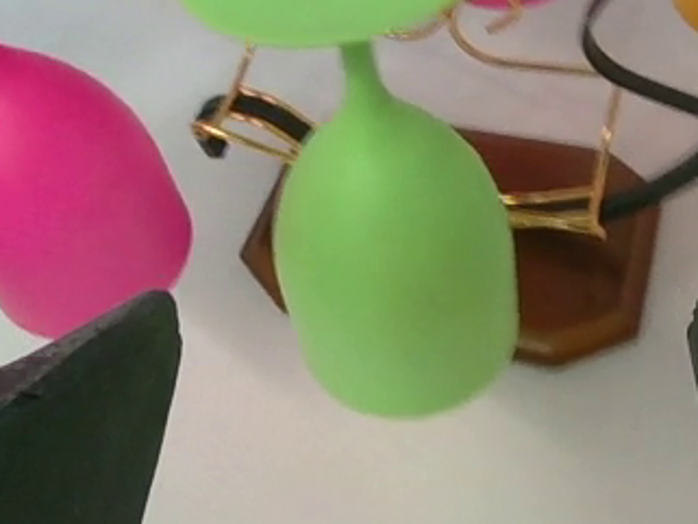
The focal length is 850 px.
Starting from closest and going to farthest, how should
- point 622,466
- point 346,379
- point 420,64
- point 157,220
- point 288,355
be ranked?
point 346,379 < point 157,220 < point 622,466 < point 288,355 < point 420,64

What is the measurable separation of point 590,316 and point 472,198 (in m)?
0.185

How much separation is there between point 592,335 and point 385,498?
124 millimetres

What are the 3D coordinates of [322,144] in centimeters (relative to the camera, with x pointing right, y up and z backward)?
(-0.7, 3.4, -24.2)

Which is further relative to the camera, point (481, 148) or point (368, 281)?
point (481, 148)

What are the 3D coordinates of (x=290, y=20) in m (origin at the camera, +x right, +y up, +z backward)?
(-0.012, 0.050, -0.175)

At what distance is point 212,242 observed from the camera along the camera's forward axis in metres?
0.496

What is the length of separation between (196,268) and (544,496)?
227 millimetres

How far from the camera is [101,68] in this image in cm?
59.8

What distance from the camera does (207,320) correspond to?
18.36 inches

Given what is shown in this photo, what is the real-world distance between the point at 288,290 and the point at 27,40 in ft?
1.451

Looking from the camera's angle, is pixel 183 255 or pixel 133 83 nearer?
pixel 183 255

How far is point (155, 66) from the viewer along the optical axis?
23.26 inches

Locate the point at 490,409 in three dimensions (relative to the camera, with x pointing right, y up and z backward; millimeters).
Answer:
(68, -71, -408)

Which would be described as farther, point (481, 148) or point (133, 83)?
point (133, 83)

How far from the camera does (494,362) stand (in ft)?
0.949

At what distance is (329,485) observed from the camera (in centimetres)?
40.3

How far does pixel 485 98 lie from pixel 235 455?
0.850 ft

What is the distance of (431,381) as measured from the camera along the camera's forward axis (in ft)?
0.902

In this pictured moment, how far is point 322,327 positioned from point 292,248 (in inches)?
1.05

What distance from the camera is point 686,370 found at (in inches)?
15.72

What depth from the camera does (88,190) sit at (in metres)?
0.305

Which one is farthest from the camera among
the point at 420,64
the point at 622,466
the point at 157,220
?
the point at 420,64
